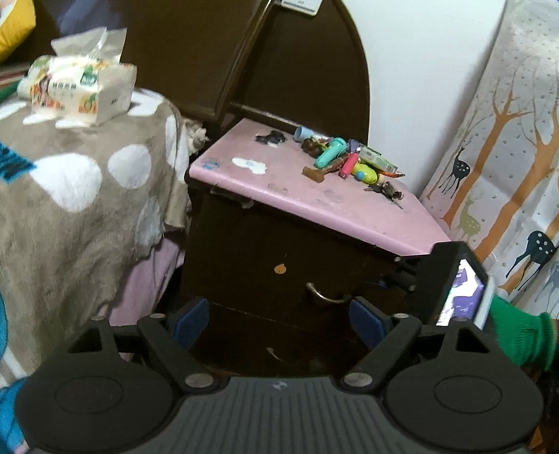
Question: closest to cam between the point at (218, 75) and the point at (140, 148)?
1) the point at (218, 75)
2) the point at (140, 148)
Answer: 2)

Question: Check whether the point at (267, 139) lies at a greater depth than the point at (288, 282).
1) Yes
2) No
Answer: 1)

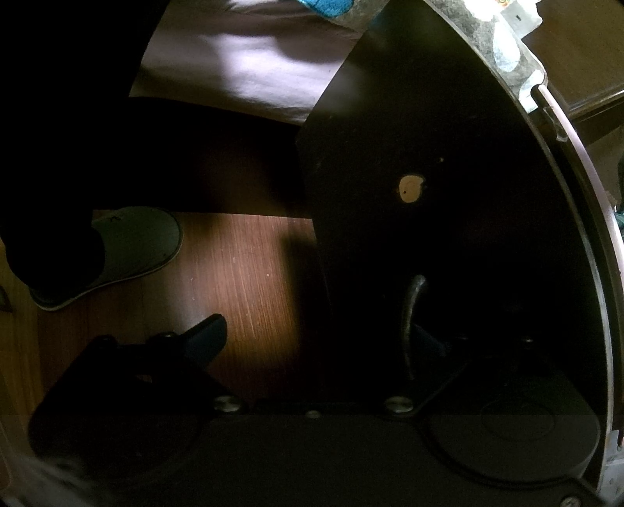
Question: closest to cam between the point at (215, 31) and the point at (546, 120)?
1) the point at (546, 120)
2) the point at (215, 31)
Answer: 2)

Question: Check whether the point at (286, 31) lies at a greater depth than the point at (335, 11).
1) No
2) Yes
Answer: 2)

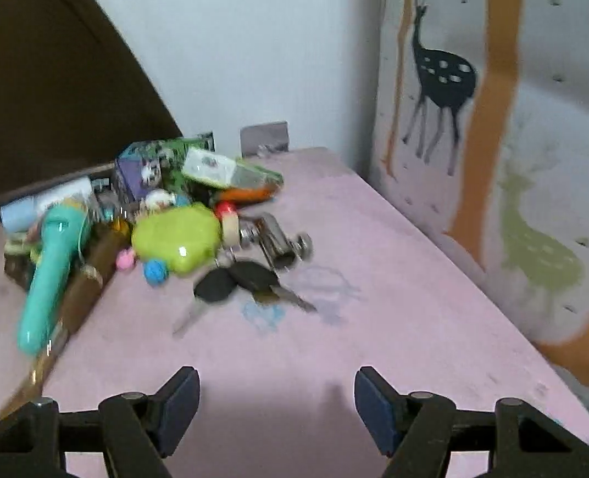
Question: closest to cam between the point at (293, 289) and the point at (438, 440)?
1) the point at (438, 440)
2) the point at (293, 289)
Answer: 1)

Question: Check whether the point at (138, 65) lies at a greater depth than the point at (245, 294).
1) No
2) Yes
Answer: 2)

